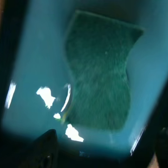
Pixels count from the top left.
how much further forward from the fingertips to the sponge at (101, 88)
[meters] A rough figure will do. Just the number.
0.09
